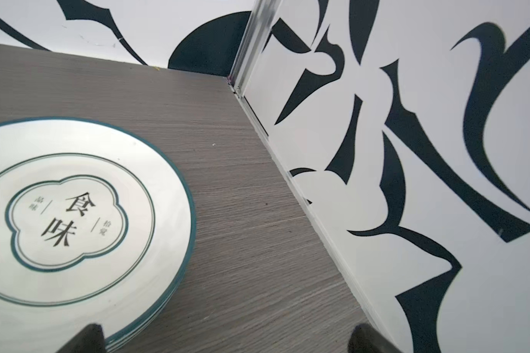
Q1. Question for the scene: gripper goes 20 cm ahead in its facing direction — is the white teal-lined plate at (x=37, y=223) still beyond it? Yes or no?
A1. no

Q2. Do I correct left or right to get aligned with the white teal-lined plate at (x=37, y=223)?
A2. left

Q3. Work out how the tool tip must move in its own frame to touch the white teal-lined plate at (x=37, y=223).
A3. left 15.1 cm, then down 2.3 cm, then forward 10.3 cm

